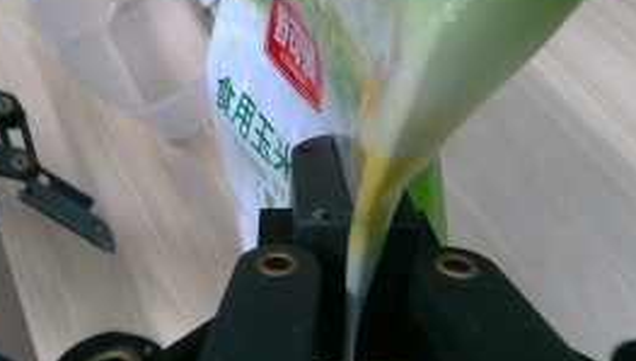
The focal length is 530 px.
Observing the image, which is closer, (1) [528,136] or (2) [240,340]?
(2) [240,340]

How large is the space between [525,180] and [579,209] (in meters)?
0.026

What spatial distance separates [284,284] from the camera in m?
0.068

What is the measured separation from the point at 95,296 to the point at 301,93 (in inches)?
8.28

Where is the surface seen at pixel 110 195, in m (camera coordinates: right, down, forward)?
(-0.122, 0.008, 0.301)

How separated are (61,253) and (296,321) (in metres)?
0.272

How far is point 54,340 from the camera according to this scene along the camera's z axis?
0.274 m

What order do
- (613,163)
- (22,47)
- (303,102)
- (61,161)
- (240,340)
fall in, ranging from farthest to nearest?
1. (22,47)
2. (61,161)
3. (613,163)
4. (303,102)
5. (240,340)

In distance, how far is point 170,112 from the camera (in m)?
0.266

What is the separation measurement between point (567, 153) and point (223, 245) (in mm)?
180

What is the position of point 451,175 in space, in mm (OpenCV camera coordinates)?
(67, -3, 274)

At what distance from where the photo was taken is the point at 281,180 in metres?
0.149

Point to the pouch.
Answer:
(303, 30)

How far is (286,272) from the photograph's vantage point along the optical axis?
7.1 cm

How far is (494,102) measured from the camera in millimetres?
285

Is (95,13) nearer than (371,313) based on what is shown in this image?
No

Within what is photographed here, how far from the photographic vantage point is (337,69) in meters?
0.095

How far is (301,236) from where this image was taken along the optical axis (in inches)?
3.10
